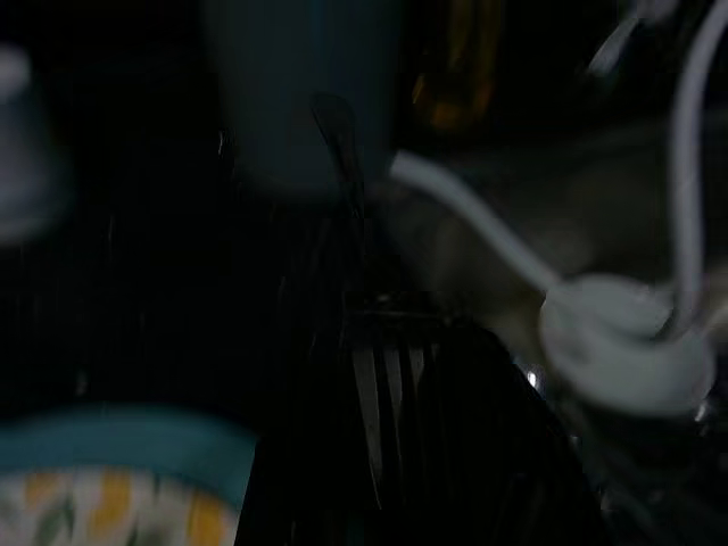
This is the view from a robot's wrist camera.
Find the real distance, not the image one, between point (22, 184) and point (432, 355). Answer in cm. Roughly is fine. Tell me briefly. -> About 23cm.
Give me the range from the camera to point (26, 166). Answer in cm. Roughly is fine. Answer in a sentence. -> I'd say 23cm.
i need the depth for point (636, 313)
Answer in cm. Roughly is fine. Answer in a sentence. -> I'd estimate 38cm.
What distance separates point (675, 414) from the camera, in cm? Roughly is fine. Answer in a sentence. -> I'd say 35cm.
farther from camera: point (432, 355) or point (109, 487)? Tell me briefly. -> Looks like point (109, 487).
In this picture, how far from the camera is point (22, 184), in cm? Roughly is fine. Answer in a sentence. -> The depth is 23cm.
